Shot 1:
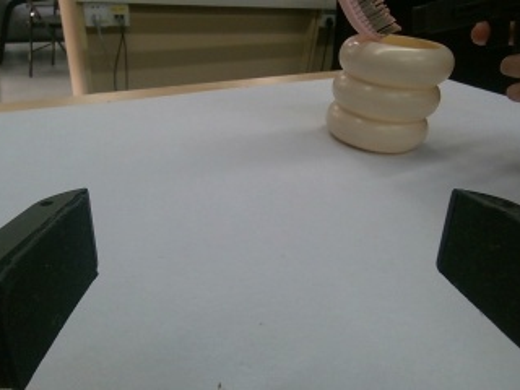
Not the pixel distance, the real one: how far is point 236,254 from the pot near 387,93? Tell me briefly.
It's about 21.8 centimetres.
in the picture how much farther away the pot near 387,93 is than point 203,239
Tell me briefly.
11.1 centimetres behind.
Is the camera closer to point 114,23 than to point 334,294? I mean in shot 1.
no
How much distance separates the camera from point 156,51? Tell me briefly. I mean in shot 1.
Estimated at 150.1 centimetres.
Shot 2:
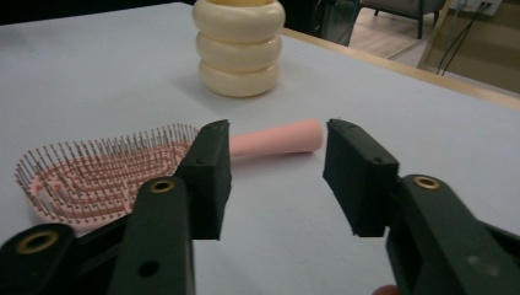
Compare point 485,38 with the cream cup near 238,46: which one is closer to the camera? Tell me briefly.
The cream cup near 238,46 is closer.
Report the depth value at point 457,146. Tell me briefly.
About 26.4 centimetres.
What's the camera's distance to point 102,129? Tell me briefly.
That's 26.3 centimetres.
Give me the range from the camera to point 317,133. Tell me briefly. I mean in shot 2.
That's 23.4 centimetres.
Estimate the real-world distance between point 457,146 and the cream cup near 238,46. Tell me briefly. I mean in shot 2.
Just about 24.5 centimetres.
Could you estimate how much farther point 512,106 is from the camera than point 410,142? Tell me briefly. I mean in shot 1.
19.3 centimetres behind.
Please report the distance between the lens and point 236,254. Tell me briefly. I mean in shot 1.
It's roughly 21.4 centimetres from the lens.
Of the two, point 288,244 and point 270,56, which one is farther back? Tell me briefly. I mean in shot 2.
Farther: point 270,56
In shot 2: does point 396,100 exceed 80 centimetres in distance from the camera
no
